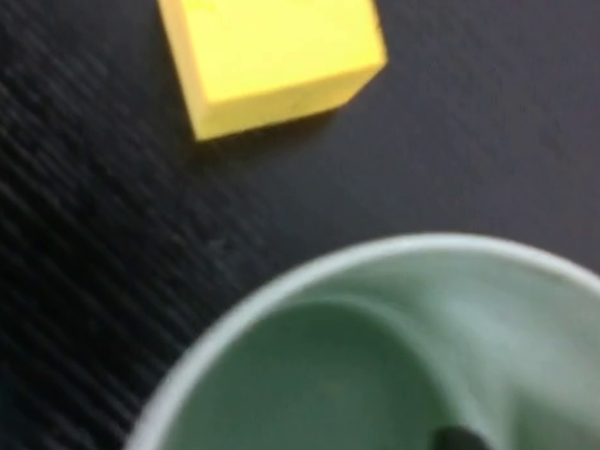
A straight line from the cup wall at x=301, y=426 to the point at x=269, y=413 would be 0.009 metres long.
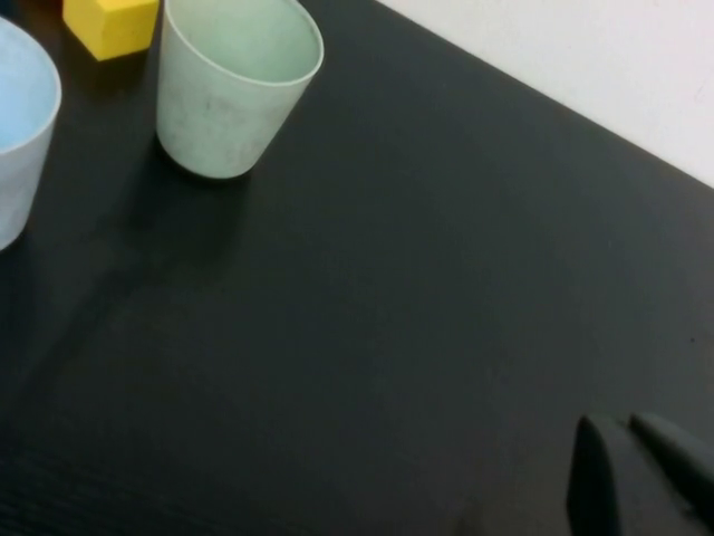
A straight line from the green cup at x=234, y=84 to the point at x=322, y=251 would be 0.114 metres long.
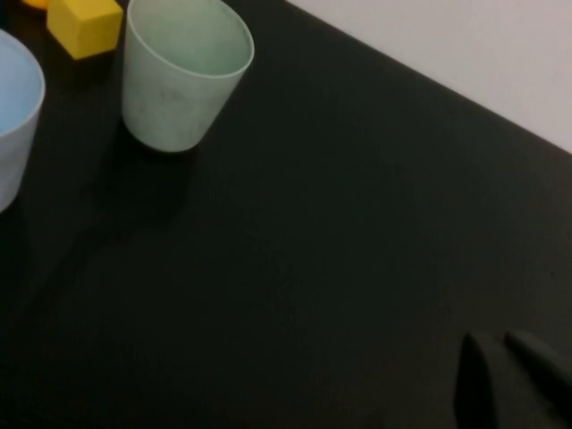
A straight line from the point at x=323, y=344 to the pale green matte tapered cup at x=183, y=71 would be 0.192 metres long.
